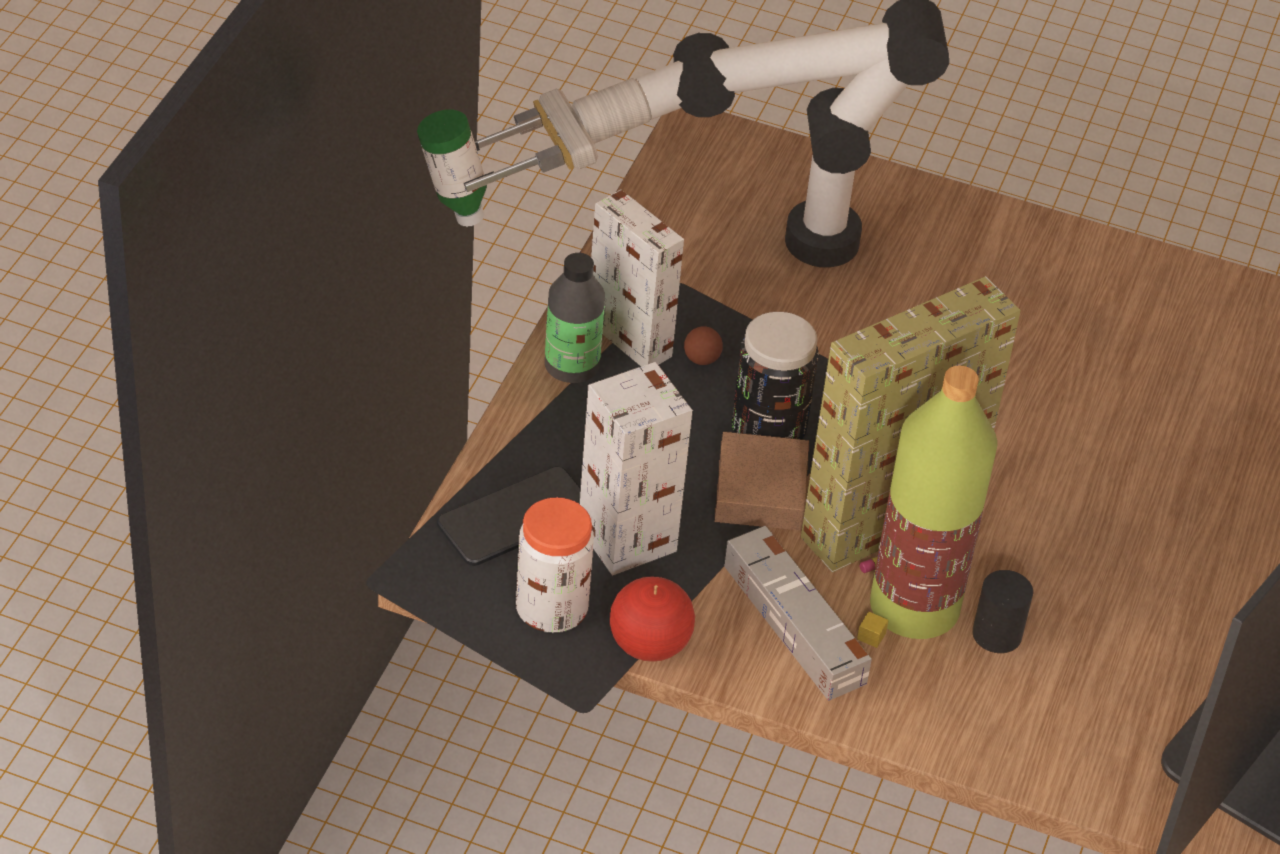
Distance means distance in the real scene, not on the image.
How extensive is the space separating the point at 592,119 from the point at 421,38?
247 mm

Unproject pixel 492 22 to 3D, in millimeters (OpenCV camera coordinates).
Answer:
(-241, -662, 4794)

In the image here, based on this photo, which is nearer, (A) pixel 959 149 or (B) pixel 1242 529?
(B) pixel 1242 529

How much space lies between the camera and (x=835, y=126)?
302.1cm

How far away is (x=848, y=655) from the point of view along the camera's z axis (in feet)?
8.953

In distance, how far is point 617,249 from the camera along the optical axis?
2.959m

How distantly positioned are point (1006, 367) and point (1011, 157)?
6.269 ft

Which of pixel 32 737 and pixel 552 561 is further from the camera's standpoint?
pixel 32 737

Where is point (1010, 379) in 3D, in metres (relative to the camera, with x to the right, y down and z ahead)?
(0.386, -0.049, 3.053)

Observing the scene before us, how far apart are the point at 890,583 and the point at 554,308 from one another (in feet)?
1.494

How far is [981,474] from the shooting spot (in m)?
2.648

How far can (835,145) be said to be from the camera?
303.2 centimetres

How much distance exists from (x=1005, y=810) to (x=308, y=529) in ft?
3.287

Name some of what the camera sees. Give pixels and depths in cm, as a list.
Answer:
- bottle (574, 321): 294.3 cm
- box (637, 277): 295.5 cm

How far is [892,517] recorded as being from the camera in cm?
271.7

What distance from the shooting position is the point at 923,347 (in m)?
2.687

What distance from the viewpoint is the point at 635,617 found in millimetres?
2711
